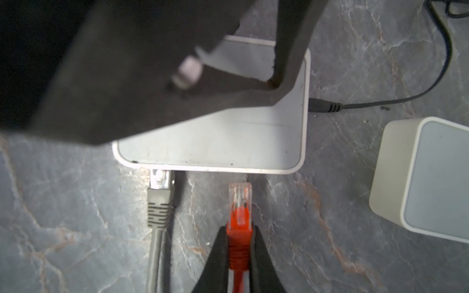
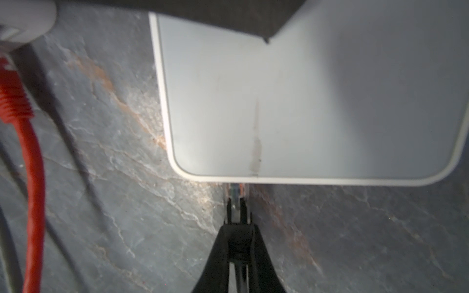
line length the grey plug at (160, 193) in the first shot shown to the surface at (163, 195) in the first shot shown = 0.2 cm
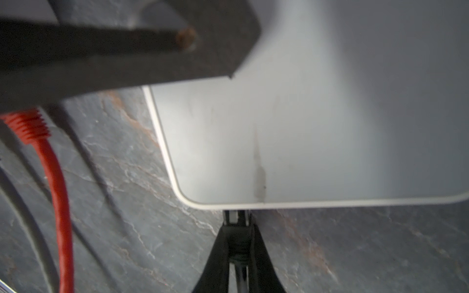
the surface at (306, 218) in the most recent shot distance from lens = 8.9 cm
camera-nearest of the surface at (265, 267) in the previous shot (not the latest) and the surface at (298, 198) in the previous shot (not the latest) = the surface at (265, 267) in the previous shot (not the latest)
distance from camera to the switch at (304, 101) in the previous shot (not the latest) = 7.1 cm
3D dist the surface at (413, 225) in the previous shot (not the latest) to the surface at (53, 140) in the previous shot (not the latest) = 20.4 cm
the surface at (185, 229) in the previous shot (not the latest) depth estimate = 10.2 cm
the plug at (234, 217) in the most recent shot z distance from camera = 9.0 cm
